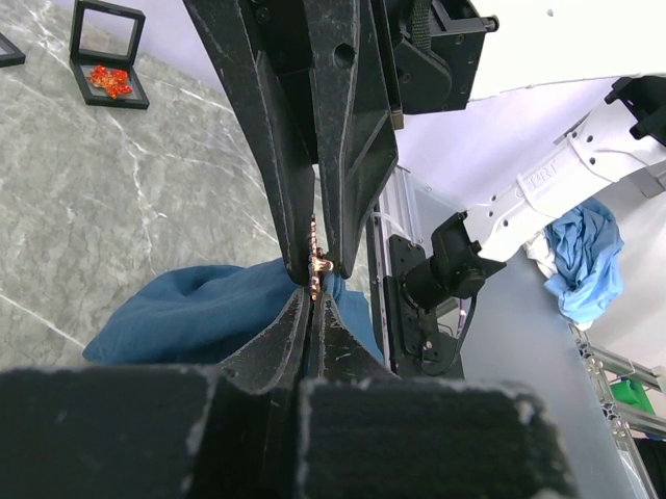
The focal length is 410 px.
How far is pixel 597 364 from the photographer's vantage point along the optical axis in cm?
80.3

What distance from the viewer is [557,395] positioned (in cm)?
67.7

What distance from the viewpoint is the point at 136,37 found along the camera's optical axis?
0.479m

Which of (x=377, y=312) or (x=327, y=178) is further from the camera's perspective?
(x=377, y=312)

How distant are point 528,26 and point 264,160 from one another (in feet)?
0.678

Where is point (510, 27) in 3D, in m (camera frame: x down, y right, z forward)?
(-0.139, 0.111, 0.249)

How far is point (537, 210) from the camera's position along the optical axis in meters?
0.432

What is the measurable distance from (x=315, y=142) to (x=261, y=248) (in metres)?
0.314

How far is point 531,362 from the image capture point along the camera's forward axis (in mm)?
687

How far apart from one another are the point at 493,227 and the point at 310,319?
397 millimetres

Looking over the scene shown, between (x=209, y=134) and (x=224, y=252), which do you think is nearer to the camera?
(x=224, y=252)

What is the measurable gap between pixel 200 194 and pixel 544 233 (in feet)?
2.437

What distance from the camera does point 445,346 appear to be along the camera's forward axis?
0.566 meters

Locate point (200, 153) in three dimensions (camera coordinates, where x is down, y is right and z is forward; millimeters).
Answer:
(-124, -164, 509)

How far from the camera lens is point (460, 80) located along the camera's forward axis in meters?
0.258

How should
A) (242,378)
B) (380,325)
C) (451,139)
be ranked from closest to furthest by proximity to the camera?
1. (242,378)
2. (380,325)
3. (451,139)

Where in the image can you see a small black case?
(6, 49)

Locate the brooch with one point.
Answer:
(321, 258)

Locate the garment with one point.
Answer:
(198,312)

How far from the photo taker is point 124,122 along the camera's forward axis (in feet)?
1.530
